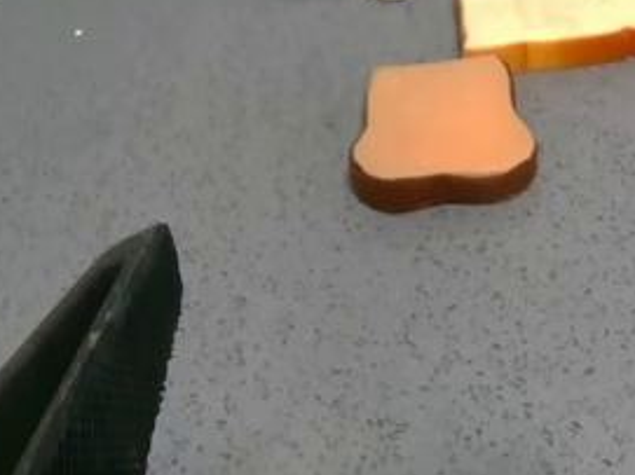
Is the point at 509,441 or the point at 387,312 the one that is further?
the point at 387,312

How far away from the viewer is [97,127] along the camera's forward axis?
19.95 inches

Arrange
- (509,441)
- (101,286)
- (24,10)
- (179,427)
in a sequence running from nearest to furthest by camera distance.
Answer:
(101,286) → (509,441) → (179,427) → (24,10)

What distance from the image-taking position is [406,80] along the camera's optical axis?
44.0 centimetres

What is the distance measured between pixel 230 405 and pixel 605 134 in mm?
251

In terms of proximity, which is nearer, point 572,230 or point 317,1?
point 572,230

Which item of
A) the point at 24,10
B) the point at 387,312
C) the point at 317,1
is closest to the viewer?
the point at 387,312

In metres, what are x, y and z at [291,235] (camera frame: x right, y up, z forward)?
(-0.012, 0.001, 0.395)

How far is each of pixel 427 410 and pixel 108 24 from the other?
440 millimetres

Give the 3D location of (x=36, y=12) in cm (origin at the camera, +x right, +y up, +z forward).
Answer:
(-22.6, 18.3, 65.4)

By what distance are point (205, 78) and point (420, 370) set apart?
0.957ft

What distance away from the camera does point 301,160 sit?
440 millimetres

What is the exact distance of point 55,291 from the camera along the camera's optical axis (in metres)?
0.40

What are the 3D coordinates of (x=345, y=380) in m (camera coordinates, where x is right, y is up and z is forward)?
(0.013, -0.061, 0.322)

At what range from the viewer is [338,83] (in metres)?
0.50

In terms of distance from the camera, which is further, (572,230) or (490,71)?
(490,71)

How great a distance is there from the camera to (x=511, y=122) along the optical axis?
396 mm

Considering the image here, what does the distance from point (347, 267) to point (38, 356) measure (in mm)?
285

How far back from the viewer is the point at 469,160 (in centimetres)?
37.8

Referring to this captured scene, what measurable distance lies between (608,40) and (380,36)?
156 mm

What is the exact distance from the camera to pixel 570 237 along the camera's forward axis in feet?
1.17

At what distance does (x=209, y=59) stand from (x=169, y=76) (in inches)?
1.19

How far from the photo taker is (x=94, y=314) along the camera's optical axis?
97 mm
